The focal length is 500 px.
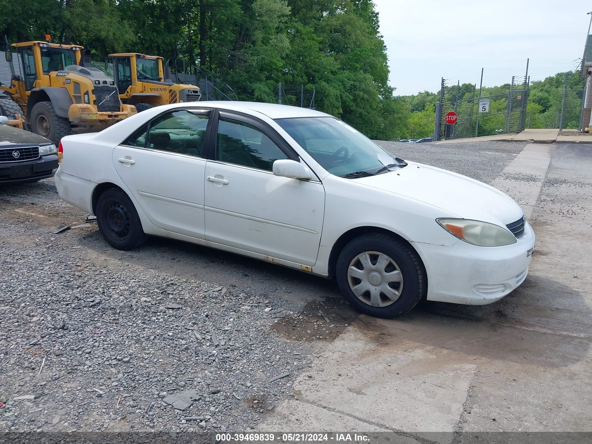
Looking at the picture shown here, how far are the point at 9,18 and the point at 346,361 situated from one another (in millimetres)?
25882

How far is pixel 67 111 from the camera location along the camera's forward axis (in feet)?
43.2

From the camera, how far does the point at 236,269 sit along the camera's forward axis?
508cm

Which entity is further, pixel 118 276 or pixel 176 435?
pixel 118 276

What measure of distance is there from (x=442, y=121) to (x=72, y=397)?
1304 inches

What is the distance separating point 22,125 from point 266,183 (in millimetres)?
8906

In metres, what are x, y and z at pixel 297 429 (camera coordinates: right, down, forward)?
(0.01, 1.16, 2.77)

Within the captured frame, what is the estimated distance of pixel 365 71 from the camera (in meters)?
45.0

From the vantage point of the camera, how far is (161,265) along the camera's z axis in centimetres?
510

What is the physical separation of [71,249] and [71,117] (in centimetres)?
869

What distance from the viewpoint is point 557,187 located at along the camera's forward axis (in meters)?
10.5

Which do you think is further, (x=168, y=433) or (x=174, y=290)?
(x=174, y=290)

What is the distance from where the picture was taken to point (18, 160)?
25.6ft

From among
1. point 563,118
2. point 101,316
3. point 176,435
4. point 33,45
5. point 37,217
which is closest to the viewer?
point 176,435

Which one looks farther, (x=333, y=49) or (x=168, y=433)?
(x=333, y=49)

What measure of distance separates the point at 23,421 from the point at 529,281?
4.58 m

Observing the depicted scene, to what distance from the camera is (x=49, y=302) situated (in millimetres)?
4137

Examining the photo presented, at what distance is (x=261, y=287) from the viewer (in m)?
4.67

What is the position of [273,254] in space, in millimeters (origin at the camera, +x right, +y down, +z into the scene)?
(-204, 298, 4523)

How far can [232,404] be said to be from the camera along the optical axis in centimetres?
297

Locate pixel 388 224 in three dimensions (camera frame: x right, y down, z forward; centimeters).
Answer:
(72, 2, 391)

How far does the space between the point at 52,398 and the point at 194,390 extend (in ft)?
2.71

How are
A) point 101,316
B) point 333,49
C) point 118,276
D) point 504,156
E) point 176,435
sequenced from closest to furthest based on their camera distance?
1. point 176,435
2. point 101,316
3. point 118,276
4. point 504,156
5. point 333,49
